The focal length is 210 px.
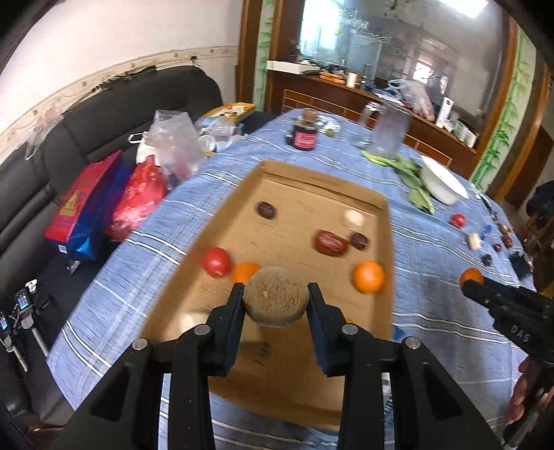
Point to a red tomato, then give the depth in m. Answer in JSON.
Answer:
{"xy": [216, 261], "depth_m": 0.205}

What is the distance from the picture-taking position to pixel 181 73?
32.61 inches

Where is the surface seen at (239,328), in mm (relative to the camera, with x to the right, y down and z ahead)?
(-17, 44, 91)

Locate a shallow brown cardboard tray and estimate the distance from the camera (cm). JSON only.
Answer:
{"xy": [381, 203], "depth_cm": 29.6}

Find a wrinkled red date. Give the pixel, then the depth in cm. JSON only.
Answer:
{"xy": [331, 242], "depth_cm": 24.0}

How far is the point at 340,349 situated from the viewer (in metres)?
0.070

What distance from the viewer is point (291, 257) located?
247mm

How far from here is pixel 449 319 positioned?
20.2cm

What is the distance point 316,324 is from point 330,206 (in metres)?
0.249

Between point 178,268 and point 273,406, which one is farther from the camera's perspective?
point 178,268

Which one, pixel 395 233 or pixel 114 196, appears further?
pixel 114 196

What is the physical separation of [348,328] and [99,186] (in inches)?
26.31

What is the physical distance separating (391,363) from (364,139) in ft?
1.653

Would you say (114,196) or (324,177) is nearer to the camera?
(324,177)

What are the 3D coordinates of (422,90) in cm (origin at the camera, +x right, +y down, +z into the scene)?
(70.5, -68.2, 66.4)

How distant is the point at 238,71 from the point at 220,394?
158.7cm

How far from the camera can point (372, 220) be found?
0.308 metres

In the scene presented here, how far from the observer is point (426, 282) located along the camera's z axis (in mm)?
241

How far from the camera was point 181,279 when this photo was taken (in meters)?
0.191

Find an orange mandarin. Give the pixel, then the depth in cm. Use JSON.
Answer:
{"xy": [369, 277], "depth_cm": 20.8}

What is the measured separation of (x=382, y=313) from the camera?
0.189 m
